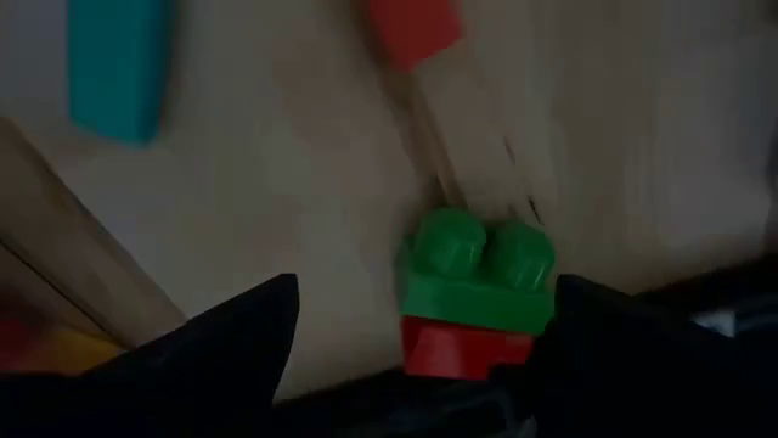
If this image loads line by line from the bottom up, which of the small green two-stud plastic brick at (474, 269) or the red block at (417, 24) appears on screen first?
The small green two-stud plastic brick.

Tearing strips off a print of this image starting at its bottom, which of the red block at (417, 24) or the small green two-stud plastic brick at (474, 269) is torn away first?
The small green two-stud plastic brick.

